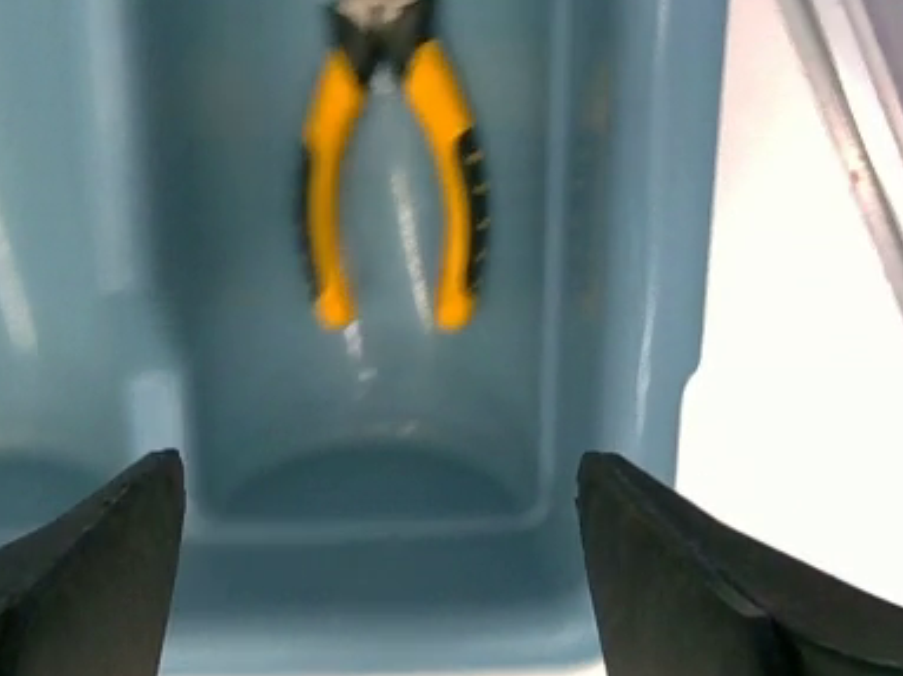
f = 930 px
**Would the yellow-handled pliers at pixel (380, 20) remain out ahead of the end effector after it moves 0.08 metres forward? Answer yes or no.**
yes

